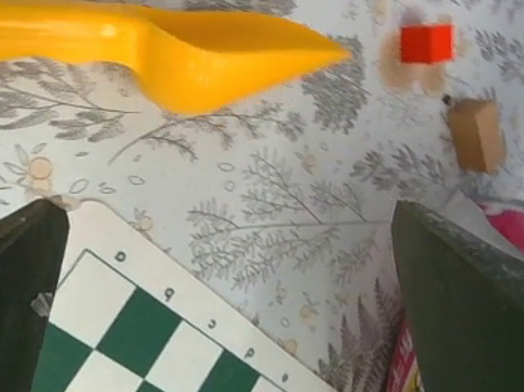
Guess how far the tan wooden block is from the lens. 18 inches.
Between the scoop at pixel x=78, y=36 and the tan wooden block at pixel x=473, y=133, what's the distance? My estimate is 12 inches.
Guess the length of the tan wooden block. Around 2 inches long.
